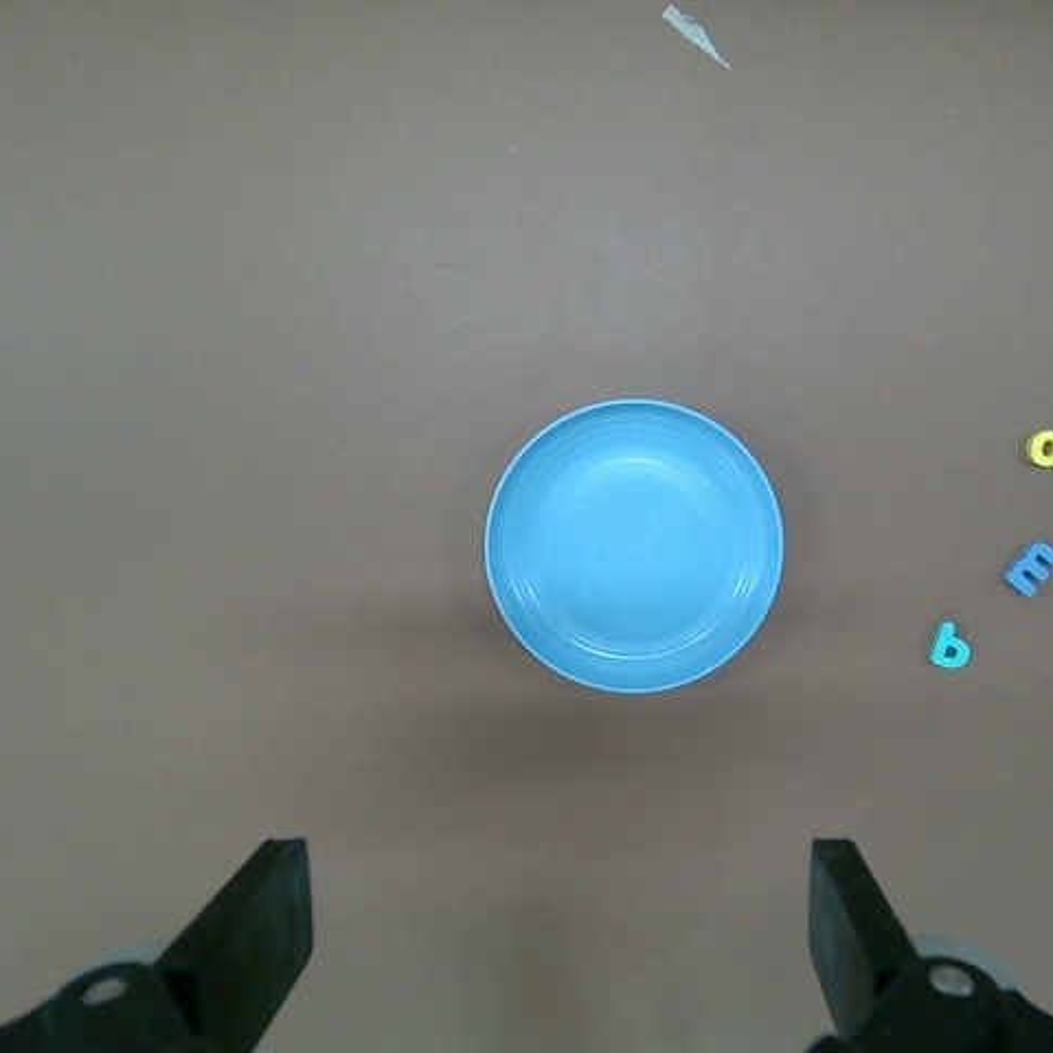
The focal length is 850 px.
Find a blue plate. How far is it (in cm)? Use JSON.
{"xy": [637, 536], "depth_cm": 58.1}
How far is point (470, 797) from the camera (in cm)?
61.2
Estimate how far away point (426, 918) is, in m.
0.625
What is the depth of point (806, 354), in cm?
57.0
